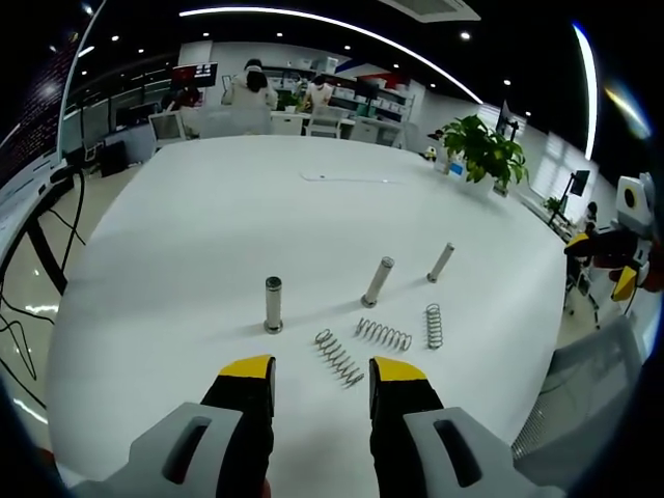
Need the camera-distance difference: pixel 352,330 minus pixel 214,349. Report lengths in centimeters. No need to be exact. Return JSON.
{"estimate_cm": 4}
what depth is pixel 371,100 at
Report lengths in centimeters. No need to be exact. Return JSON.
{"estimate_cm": 332}
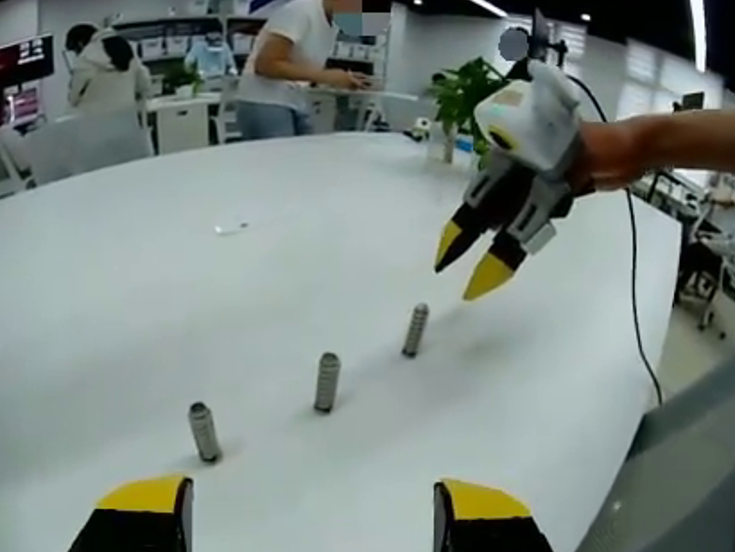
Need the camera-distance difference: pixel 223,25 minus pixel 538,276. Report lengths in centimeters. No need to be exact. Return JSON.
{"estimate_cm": 387}
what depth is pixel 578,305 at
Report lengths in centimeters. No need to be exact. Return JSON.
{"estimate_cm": 50}
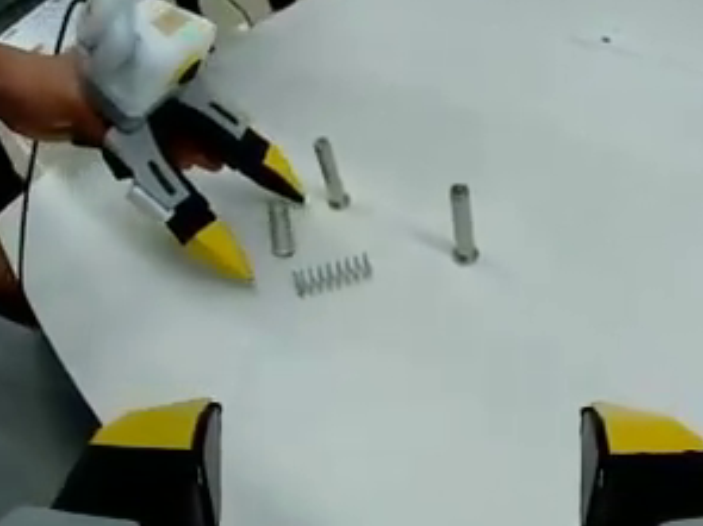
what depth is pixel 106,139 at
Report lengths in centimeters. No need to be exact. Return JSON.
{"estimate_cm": 28}
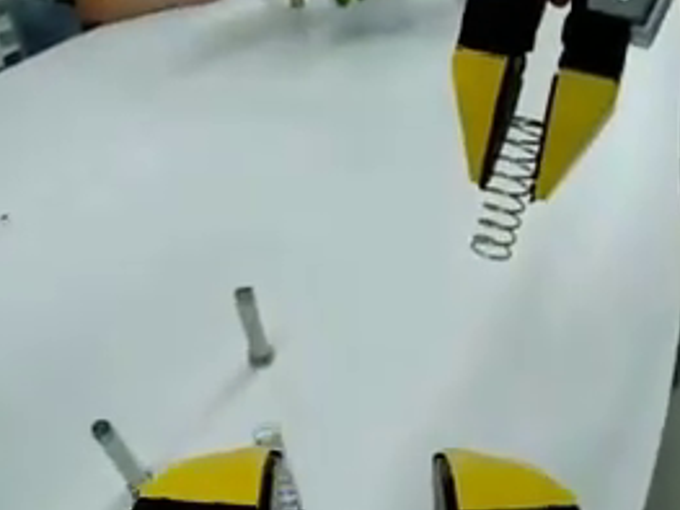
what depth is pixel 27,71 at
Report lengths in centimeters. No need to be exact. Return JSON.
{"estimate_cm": 90}
